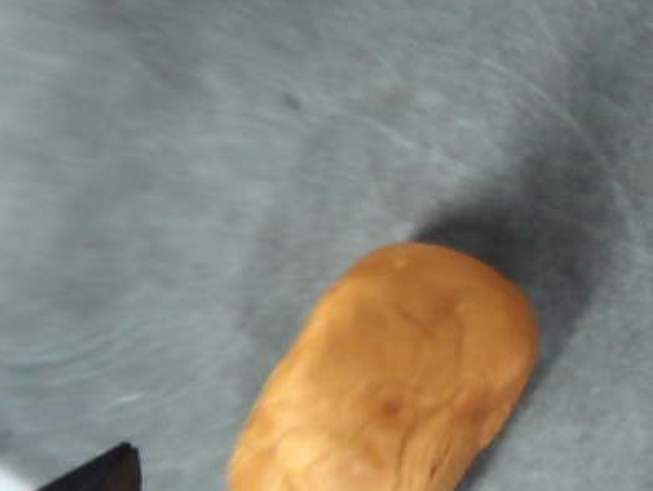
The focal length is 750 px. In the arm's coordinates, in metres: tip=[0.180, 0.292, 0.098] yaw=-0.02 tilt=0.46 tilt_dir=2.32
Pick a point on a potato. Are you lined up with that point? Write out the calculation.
Potato: pixel (385, 418)
Spot straight below the gripper: (450, 429)
Offset right in the image ≈ -0.013 m
Offset up in the image ≈ 0.002 m
Image right, in the arm's axes = (cos(yaw), sin(yaw)) = (cos(-0.02), sin(-0.02)) = (1.000, -0.020)
Image up, in the arm's axes = (-sin(yaw), cos(yaw)) = (0.020, 1.000)
Move = offset right * image right + offset up * image up = -0.013 * (1.000, -0.020) + 0.002 * (0.020, 1.000) = (-0.013, 0.002) m
Target = tip + move = (0.180, 0.292) + (-0.013, 0.002) = (0.167, 0.294) m
Distance to move = sqrt((-0.013)^2 + 0.002^2) = 0.013 m
Lined up (within 0.02 m)? 0.013 < 0.02, so yes
